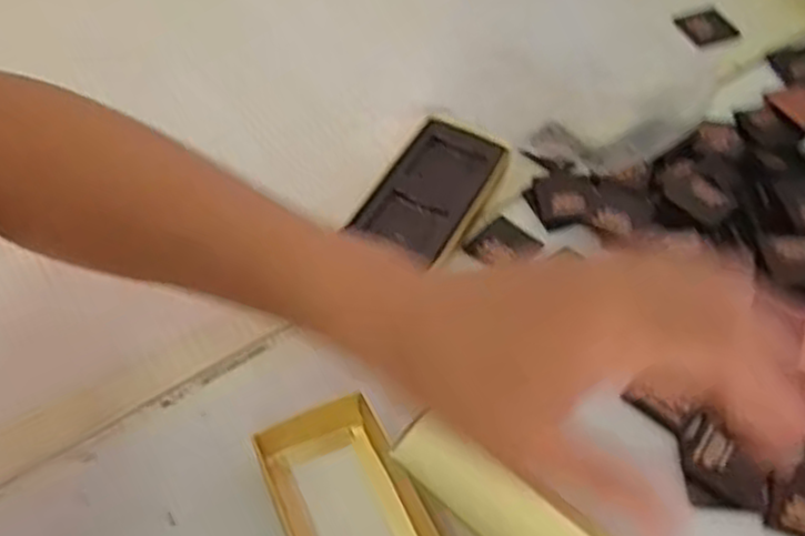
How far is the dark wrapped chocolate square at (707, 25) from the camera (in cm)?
57.7
